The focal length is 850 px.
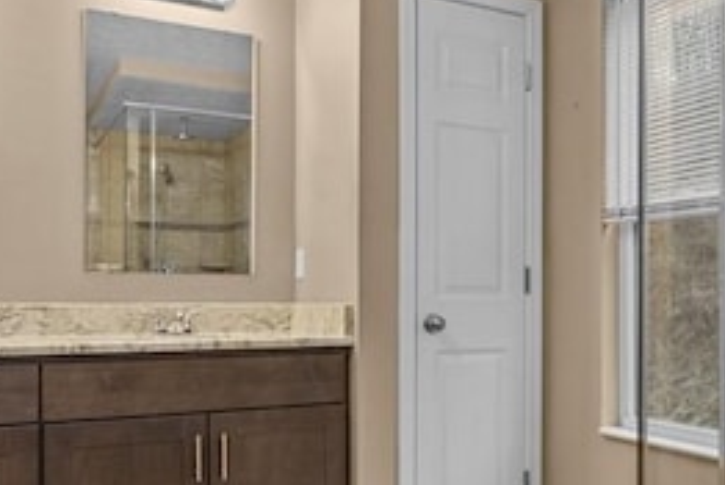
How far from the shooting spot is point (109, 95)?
10.1ft

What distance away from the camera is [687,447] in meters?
1.26

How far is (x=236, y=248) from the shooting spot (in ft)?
10.5

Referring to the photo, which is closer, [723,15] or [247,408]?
[723,15]

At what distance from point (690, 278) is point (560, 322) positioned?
1.67 m

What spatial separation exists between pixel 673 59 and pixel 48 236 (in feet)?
7.19

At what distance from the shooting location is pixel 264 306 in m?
3.18

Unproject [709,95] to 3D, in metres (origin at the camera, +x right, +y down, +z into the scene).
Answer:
(0.62, -0.26, 1.48)

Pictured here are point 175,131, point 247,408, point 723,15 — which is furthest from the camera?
point 175,131

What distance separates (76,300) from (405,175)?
1.21 m

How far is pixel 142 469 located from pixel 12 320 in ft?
2.43

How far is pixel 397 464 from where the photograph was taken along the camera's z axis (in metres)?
2.80

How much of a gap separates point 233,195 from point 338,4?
2.58 ft

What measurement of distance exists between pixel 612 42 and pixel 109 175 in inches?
70.0

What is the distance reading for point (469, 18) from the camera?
3.04 meters

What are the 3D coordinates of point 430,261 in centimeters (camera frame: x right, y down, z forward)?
(24, 7, 290)

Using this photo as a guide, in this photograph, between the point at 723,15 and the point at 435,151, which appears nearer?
the point at 723,15

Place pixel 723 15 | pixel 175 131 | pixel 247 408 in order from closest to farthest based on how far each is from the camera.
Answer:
1. pixel 723 15
2. pixel 247 408
3. pixel 175 131

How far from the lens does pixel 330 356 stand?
2787 millimetres

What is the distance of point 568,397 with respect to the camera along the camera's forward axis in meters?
2.91

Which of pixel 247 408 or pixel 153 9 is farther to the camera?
pixel 153 9

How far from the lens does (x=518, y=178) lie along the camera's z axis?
3.06 m

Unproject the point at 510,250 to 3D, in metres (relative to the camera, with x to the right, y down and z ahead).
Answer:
(0.54, 0.03, 3.03)
